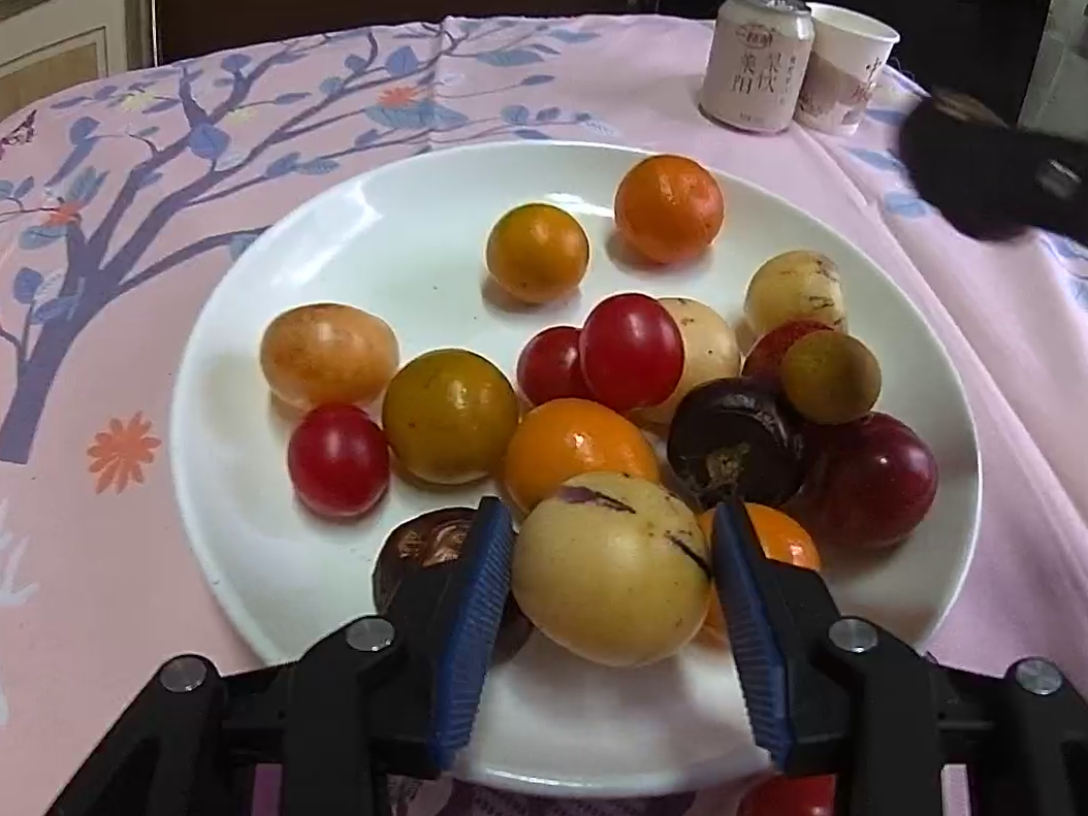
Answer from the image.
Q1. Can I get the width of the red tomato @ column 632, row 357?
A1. ~2.8 cm

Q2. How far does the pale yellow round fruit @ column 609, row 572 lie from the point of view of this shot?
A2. ~10.7 cm

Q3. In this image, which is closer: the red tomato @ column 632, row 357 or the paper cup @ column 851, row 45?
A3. the red tomato

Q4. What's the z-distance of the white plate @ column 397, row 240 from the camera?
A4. ~24.3 cm

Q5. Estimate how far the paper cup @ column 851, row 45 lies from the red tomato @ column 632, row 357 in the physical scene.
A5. ~33.0 cm

